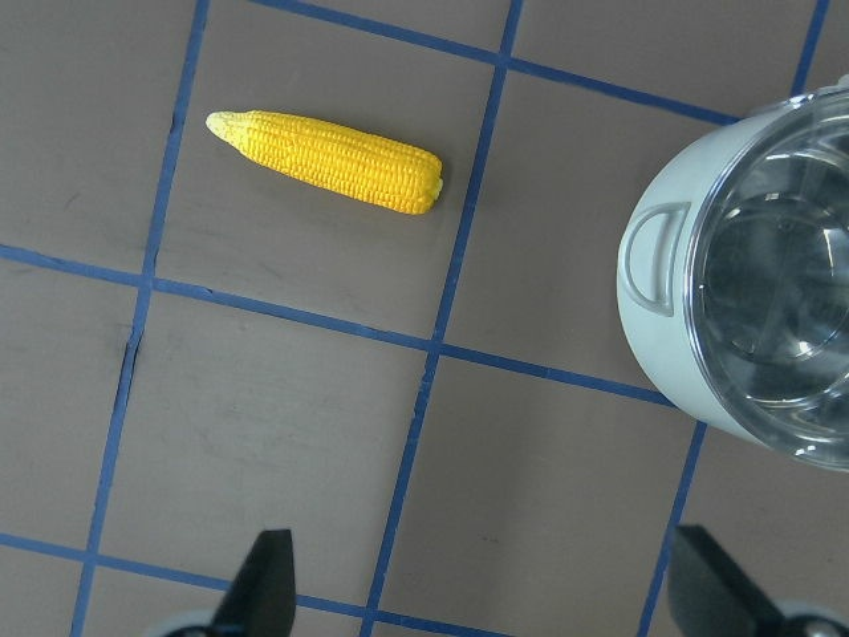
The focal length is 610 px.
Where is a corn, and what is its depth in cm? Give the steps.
Pixel: (373, 169)
Endpoints: (208, 119), (440, 189)
Size in pixels = sqrt((440 - 208)^2 + (189 - 119)^2) = 242 px
True size: about 18.4 cm
Distance = focal length * true size / size in pixels = 610 * 18.4 / 242 = 46.4 cm
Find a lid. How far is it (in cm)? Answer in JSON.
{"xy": [767, 258], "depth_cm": 48.0}
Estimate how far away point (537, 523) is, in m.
0.529
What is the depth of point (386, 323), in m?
0.508
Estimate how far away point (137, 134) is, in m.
0.486
